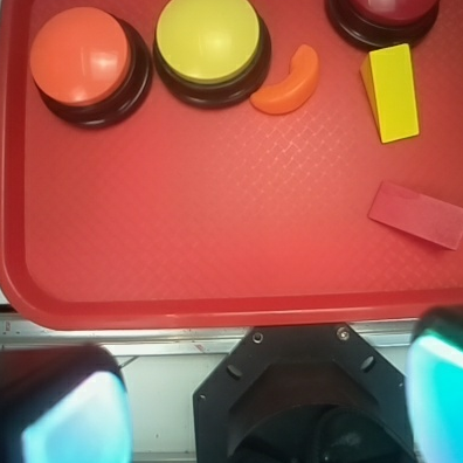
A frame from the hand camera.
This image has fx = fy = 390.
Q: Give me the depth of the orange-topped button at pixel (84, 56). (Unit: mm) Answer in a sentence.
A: From the viewpoint of this photo, the orange-topped button at pixel (84, 56) is 276 millimeters away.
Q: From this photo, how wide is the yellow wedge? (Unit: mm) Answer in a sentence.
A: To fit around the yellow wedge, the fingers should spread 36 millimeters.
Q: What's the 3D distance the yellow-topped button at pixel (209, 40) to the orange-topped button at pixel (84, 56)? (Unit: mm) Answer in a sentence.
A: A string stretched from the yellow-topped button at pixel (209, 40) to the orange-topped button at pixel (84, 56) would measure 94 millimeters.
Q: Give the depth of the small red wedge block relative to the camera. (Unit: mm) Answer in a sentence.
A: The small red wedge block lies at roughly 293 millimeters from the camera.
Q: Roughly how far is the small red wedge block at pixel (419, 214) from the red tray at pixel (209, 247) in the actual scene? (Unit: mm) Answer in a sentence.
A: Between the small red wedge block and the red tray, the distance is 163 millimeters.
